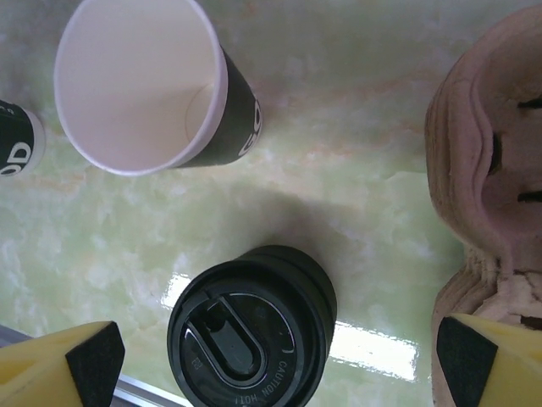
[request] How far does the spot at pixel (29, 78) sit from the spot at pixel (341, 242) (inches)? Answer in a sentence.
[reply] As the crow flies, the spot at pixel (341, 242) to the spot at pixel (29, 78) is 12.4 inches.
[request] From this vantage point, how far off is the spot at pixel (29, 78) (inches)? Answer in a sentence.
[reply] The range from the camera to the spot at pixel (29, 78) is 11.8 inches.
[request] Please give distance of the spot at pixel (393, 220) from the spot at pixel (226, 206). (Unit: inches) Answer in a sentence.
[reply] The distance of the spot at pixel (393, 220) from the spot at pixel (226, 206) is about 4.8 inches.
